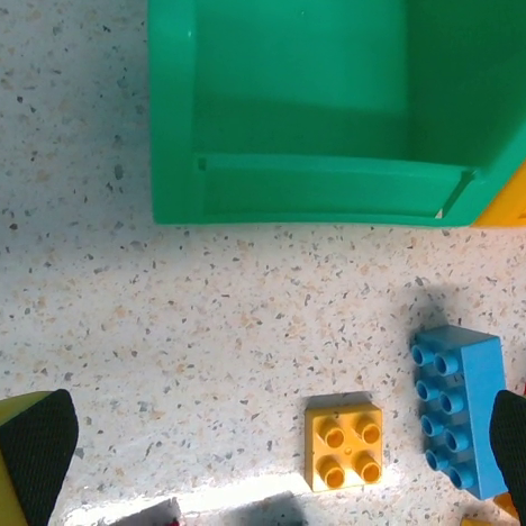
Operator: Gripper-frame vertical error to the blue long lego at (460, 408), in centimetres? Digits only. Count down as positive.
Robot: 6.0
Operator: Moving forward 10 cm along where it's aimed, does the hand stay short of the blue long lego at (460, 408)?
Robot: No.
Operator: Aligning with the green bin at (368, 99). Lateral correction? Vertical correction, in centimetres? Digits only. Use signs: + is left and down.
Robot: -3.6, -4.7
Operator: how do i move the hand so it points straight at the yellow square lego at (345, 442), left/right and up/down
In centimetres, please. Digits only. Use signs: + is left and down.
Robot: -2.6, 7.7
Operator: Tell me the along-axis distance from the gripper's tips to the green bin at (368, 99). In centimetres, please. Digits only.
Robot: 13.3
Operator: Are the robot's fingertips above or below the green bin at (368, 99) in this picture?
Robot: Below.
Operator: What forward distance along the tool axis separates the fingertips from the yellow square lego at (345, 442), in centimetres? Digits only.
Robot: 5.8
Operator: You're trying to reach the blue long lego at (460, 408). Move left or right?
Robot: right
